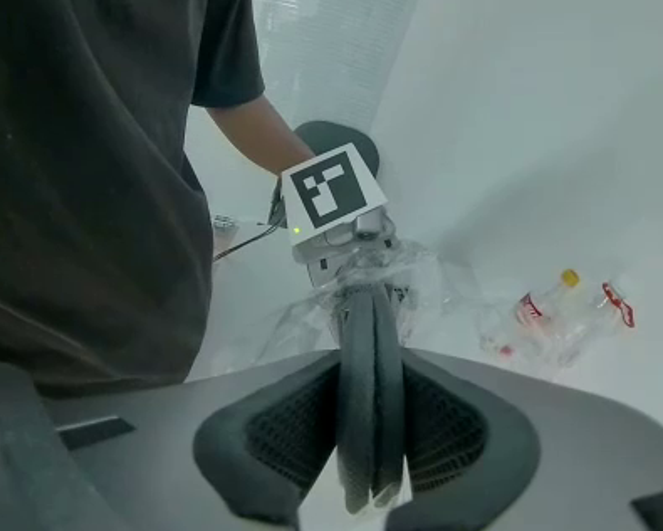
Does the spot at column 459, row 163 fall at a range of less than 900mm from the camera?
[A] Yes [B] No
=> A
Distance of the spot at column 499, row 284 relative to the spot at column 440, row 175?
[A] 204mm [B] 1531mm [C] 400mm [D] 782mm
=> C
Tell me the distance from the viewpoint to the spot at column 499, row 284.
[A] 705mm [B] 489mm
=> B
i need the depth for the spot at column 440, row 175
[A] 5019mm [B] 2616mm [C] 711mm [D] 1364mm
=> C
